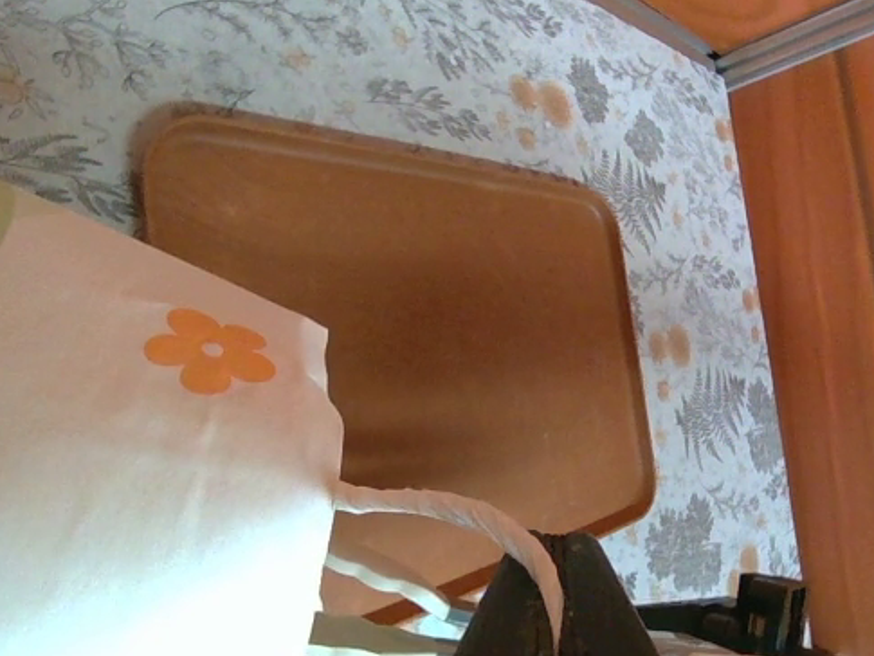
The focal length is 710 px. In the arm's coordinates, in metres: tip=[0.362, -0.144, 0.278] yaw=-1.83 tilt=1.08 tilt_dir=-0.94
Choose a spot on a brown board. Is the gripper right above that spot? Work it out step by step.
Brown board: at (462, 280)
Going straight down, the gripper lands at: (9, 547)
Error right in the picture ≈ 0.219 m
Error up in the picture ≈ 0.167 m
Picture right, in the arm's axes = (cos(yaw), sin(yaw)) = (cos(-1.83), sin(-1.83)) = (-0.256, -0.967)
Picture up, in the arm's axes = (-sin(yaw), cos(yaw)) = (0.967, -0.256)
Move = error right × picture right + error up × picture up = 0.219 × (-0.256, -0.967) + 0.167 × (0.967, -0.256) = (0.105, -0.255) m
Target = tip + move = (0.362, -0.144) + (0.105, -0.255) = (0.467, -0.399) m
Length of the move = √(0.105² + (-0.255)²) = 0.276 m
Lined up (within 0.02 m)? 0.276 ≥ 0.02, so no
